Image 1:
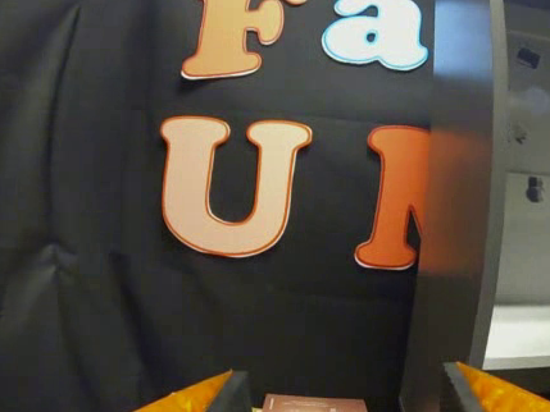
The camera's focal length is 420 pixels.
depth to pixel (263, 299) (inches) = 29.9
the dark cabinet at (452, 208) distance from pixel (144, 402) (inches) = 33.5
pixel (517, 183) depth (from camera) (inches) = 21.2
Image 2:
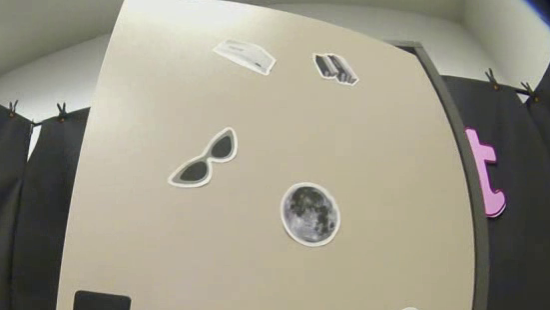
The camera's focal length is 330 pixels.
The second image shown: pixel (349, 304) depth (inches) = 9.0
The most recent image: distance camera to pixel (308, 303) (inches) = 8.8
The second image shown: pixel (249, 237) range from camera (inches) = 9.3
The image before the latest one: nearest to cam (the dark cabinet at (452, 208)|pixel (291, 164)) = dark cabinet at (452, 208)
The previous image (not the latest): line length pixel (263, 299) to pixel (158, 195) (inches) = 12.4
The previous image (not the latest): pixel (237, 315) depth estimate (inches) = 30.5
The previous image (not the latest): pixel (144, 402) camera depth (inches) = 33.2
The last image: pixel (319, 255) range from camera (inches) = 9.5
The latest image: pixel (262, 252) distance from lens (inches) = 9.1
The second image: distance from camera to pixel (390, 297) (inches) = 9.4
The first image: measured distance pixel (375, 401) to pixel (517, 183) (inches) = 21.3
